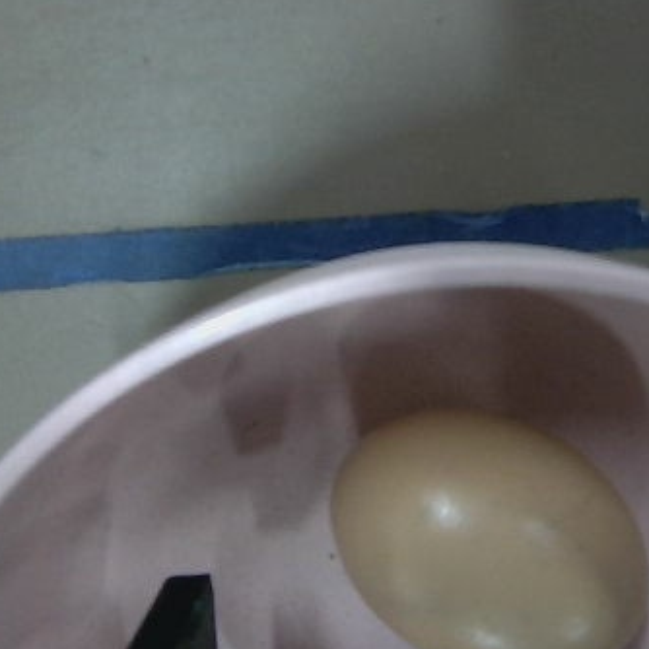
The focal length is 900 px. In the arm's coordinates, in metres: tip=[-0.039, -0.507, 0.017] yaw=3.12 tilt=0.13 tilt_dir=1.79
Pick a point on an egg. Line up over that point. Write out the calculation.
Egg: pixel (490, 545)
Spot straight below the gripper: (483, 594)
Offset right in the image ≈ 0.001 m
Offset up in the image ≈ 0.017 m
Image right, in the arm's axes = (cos(yaw), sin(yaw)) = (cos(3.12), sin(3.12)) = (-1.000, 0.022)
Image up, in the arm's axes = (-sin(yaw), cos(yaw)) = (-0.022, -1.000)
Move = offset right · image right + offset up · image up = 0.001 · (-1.000, 0.022) + 0.017 · (-0.022, -1.000) = (-0.001, -0.017) m
Target = tip + move = (-0.039, -0.507) + (-0.001, -0.017) = (-0.040, -0.524) m
Distance to move = √((-0.001)² + (-0.017)²) = 0.017 m
Already lined up (within 0.02 m)? 0.017 < 0.02, so yes
